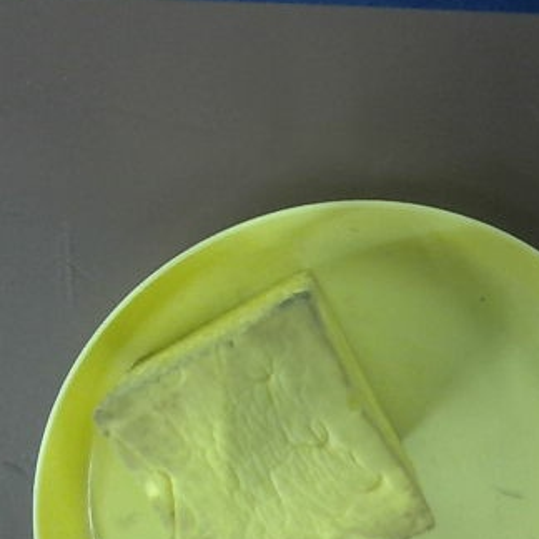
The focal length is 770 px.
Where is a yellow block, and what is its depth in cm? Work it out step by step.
Pixel: (268, 453)
Edge pixels: (159, 516), (370, 399)
Size in the image = sqrt((370 - 159)^2 + (516 - 399)^2) = 241 px
Actual size ≈ 5.5 cm
Depth = focal length * actual size / size in the image = 770 * 5.5 / 241 = 17.6 cm
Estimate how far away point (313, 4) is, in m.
0.217
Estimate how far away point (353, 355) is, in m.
0.229
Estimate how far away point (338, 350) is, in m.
0.174
